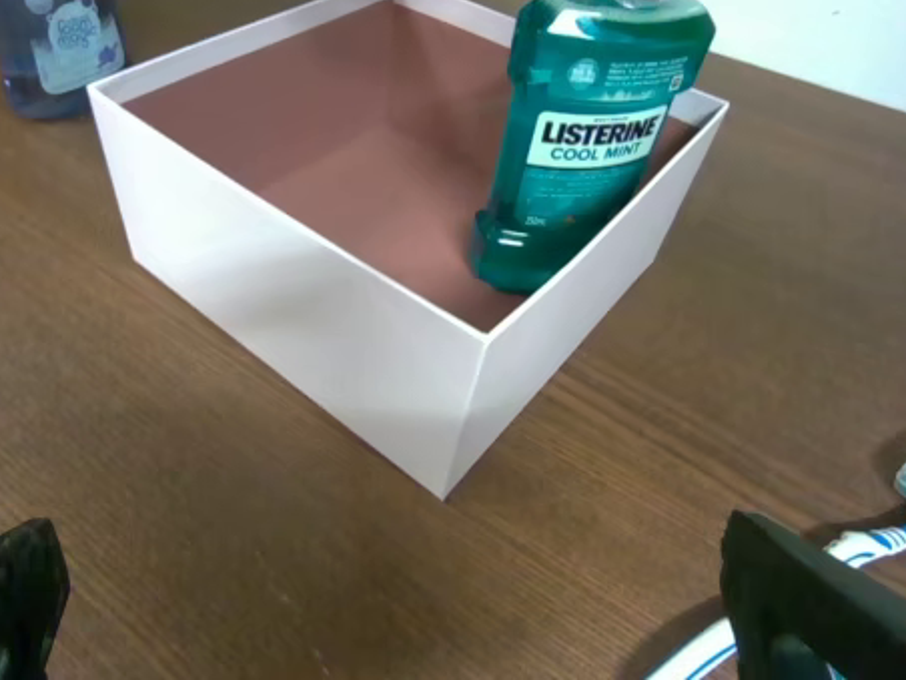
- Which is closest to the pincers, the soap box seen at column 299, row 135 or the teal bottle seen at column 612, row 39?
A. the teal bottle
B. the soap box
- A
